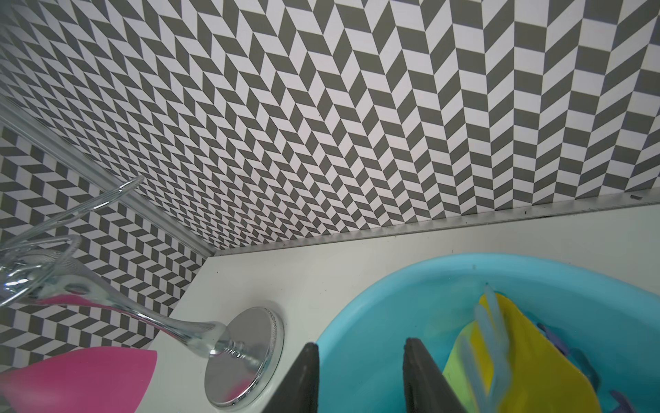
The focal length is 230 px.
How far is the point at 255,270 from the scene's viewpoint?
53.1 cm

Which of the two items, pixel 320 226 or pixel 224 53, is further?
pixel 320 226

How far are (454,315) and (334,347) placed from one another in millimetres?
84

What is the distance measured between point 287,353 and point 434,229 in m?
0.30

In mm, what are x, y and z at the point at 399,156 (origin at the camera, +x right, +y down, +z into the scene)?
(79, -81, 336)

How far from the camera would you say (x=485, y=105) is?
26.3cm

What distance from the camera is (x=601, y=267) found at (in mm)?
264

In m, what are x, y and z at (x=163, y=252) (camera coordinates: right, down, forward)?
(-0.526, 0.099, 0.658)

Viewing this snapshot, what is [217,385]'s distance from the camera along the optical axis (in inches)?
14.04

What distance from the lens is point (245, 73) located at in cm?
29.4

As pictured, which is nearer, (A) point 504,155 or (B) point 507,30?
(B) point 507,30

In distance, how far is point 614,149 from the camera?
0.26m

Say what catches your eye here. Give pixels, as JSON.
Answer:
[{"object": "pale blue fork", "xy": [489, 322]}, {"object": "yellow scoop", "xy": [517, 357]}]

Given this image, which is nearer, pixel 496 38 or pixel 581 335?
pixel 581 335

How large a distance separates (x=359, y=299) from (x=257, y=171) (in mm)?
344

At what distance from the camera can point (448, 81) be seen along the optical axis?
25.4cm

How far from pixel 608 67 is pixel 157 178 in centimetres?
72.6

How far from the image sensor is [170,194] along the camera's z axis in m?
0.55
